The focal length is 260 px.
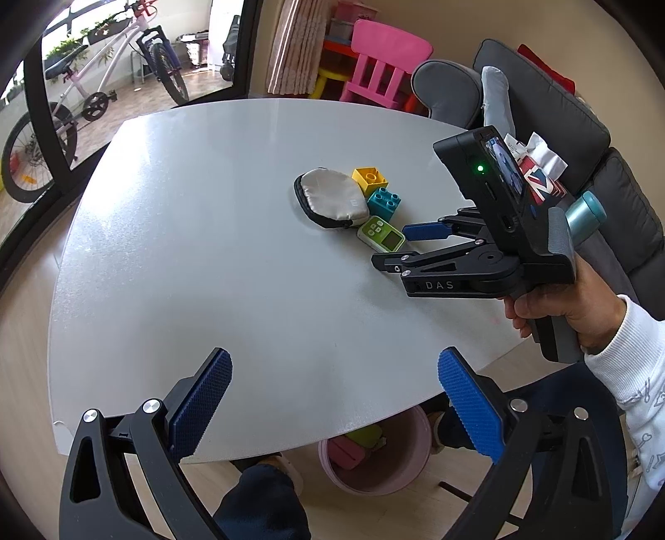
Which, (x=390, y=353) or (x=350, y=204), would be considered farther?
(x=350, y=204)

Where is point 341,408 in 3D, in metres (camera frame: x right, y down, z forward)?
(0.004, 0.098, 0.181)

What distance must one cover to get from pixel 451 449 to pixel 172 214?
85.2cm

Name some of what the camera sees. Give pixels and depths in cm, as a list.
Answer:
- pink bin (375,457): 50.3 cm
- Union Jack box (540,184): 36.9 cm

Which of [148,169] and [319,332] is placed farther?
[148,169]

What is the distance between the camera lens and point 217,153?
0.935 ft

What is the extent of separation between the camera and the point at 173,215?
0.740 feet

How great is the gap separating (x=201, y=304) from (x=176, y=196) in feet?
0.464

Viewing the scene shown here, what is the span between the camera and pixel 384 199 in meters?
0.278

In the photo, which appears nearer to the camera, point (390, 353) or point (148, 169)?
point (390, 353)

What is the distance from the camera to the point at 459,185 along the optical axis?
130 millimetres

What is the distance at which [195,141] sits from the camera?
11.41 inches

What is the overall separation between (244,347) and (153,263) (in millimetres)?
123

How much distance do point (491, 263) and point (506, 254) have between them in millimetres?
13

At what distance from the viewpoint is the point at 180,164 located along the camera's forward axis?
0.262m

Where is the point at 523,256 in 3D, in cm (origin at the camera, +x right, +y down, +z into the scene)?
(11.2, -1.5, 12.2)

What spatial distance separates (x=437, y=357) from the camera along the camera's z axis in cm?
22.1

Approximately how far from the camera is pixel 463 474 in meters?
0.547
